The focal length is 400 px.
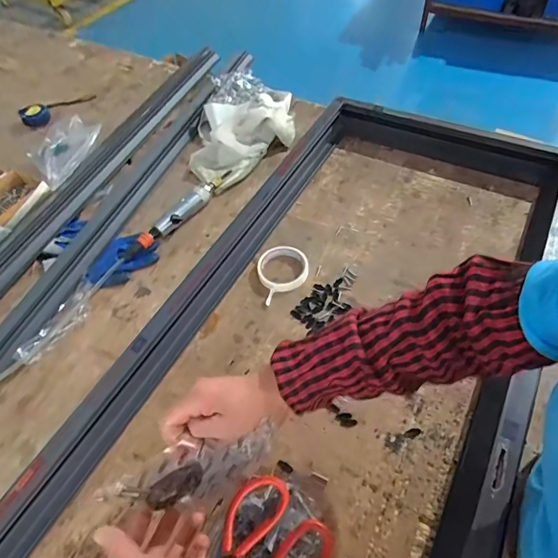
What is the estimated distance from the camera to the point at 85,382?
64.8 cm

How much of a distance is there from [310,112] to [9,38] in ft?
3.692

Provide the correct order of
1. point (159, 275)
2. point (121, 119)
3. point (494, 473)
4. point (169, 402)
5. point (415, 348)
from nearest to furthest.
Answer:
point (415, 348) → point (494, 473) → point (169, 402) → point (159, 275) → point (121, 119)

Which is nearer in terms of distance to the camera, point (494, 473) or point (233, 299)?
point (494, 473)

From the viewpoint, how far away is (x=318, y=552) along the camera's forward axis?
1.599 ft

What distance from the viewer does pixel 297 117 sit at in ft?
3.365

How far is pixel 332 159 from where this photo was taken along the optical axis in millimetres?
927

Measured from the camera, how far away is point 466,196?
2.717 ft

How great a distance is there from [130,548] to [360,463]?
301 mm

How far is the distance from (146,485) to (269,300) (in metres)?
0.358

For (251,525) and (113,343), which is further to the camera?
(113,343)

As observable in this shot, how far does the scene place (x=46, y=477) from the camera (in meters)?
0.524

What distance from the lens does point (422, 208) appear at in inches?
32.02

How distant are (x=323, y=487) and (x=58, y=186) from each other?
2.627ft

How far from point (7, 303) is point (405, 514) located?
2.416 feet

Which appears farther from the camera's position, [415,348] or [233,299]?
[233,299]

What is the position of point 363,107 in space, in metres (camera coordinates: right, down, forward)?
(0.193, -0.389, 0.915)

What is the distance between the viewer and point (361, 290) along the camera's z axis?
711 millimetres

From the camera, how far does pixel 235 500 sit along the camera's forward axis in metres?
0.489

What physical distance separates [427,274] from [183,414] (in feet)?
1.627

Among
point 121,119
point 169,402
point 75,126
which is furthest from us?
point 121,119

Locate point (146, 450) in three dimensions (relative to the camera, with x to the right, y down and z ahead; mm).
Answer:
(-188, 243, 573)

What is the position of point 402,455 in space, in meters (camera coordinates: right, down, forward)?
(0.169, 0.243, 0.552)
